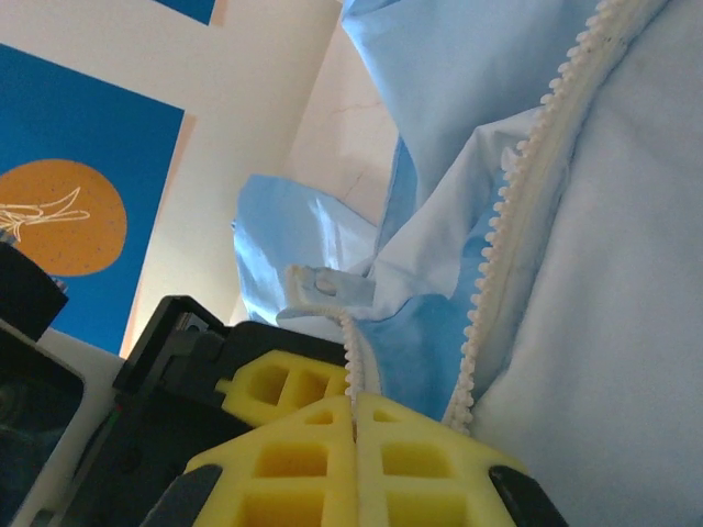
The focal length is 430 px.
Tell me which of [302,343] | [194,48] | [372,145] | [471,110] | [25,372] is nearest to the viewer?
[25,372]

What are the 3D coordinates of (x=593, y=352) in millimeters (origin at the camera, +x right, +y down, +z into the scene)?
(52, 19, 92)

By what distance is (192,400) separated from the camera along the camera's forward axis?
116 mm

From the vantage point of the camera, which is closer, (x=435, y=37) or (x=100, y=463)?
(x=100, y=463)

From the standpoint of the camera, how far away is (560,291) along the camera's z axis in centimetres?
9.5

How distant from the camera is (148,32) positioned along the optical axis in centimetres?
51.0

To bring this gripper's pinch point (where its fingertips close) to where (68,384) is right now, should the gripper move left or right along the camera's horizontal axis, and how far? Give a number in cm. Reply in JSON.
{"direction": "left", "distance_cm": 7.0}

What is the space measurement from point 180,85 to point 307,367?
54.1 centimetres

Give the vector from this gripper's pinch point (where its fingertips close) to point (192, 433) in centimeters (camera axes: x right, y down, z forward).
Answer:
(-4.5, 1.4, 2.7)

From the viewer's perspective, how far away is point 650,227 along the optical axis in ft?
0.304

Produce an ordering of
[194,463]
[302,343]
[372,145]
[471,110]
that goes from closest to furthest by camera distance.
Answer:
[194,463] → [302,343] → [471,110] → [372,145]

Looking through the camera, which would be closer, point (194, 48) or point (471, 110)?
point (471, 110)

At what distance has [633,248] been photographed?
93 millimetres

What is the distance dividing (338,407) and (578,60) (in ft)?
0.323

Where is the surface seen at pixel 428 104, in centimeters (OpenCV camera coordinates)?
(4.0, -7.9, 21.5)

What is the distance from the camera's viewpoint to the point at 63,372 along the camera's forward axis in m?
0.101

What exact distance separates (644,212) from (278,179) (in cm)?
45.2

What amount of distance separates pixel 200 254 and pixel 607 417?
2.037ft

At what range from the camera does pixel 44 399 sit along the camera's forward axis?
3.83 inches

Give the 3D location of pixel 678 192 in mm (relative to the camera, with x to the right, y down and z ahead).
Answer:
(72, -15, 93)

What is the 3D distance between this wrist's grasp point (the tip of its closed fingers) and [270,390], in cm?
3.1

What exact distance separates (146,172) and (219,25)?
210 mm

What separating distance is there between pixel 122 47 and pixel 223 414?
540mm

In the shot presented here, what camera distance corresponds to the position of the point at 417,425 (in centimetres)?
7.6

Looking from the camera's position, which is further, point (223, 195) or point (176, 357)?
point (223, 195)

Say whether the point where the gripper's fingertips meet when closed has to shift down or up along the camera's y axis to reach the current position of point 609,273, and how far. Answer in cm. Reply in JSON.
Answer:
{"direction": "up", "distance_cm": 3.1}

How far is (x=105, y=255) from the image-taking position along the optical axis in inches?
23.39
